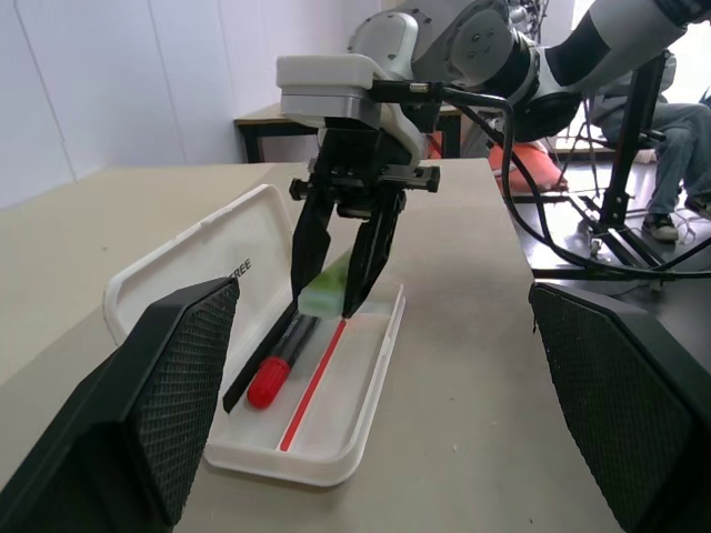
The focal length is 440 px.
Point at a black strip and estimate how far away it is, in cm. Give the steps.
Position in the image: (573, 58)
Edges: (567, 40), (593, 69)
Apparent span = sqrt((593 - 567)^2 + (69 - 40)^2) = 39 px
Real span: about 3.0 cm
Distance from the camera = focal length * real span / apparent span = 440 * 3.0 / 39 = 33.8 cm
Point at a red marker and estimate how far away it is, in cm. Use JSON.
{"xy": [274, 369], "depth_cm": 25.6}
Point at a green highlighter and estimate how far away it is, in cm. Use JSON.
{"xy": [322, 299], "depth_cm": 24.3}
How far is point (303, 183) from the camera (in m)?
0.270
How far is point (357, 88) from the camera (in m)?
0.193
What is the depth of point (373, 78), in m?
0.193
